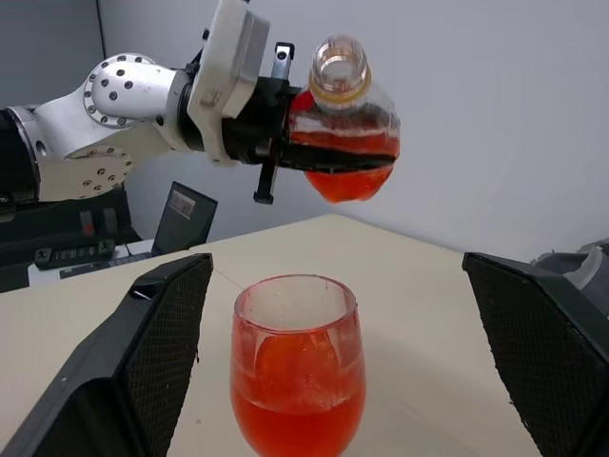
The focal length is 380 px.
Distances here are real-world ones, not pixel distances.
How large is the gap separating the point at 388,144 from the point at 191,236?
790mm

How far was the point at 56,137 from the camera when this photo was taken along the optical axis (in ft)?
0.77

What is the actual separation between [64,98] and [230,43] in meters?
0.13

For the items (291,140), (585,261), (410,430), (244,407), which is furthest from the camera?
(585,261)

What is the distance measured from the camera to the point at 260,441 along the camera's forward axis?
6.88 inches

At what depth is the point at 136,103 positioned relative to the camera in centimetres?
23.1

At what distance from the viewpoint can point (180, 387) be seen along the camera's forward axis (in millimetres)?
77

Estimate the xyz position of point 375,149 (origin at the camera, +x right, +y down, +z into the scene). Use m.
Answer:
(0.046, -0.049, 0.229)

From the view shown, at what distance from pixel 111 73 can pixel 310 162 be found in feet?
0.45

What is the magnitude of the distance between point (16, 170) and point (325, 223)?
69.3 cm

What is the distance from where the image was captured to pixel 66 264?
0.98m

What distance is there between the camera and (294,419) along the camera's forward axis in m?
0.17

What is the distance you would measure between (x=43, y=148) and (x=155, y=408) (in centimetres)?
23.3

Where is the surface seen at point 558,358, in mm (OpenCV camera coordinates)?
(46, 23, 66)

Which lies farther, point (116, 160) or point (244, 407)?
point (116, 160)

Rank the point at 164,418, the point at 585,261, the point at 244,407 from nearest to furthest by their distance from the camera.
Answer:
the point at 164,418 < the point at 244,407 < the point at 585,261

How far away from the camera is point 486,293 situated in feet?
0.30

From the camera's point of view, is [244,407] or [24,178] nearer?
[244,407]

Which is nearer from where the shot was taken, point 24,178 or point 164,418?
point 164,418

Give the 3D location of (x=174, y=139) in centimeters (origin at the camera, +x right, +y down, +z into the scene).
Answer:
(-8.2, -5.8, 24.4)

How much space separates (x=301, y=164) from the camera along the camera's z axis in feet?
0.79

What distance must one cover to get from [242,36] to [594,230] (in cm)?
58.7

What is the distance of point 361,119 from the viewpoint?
215mm
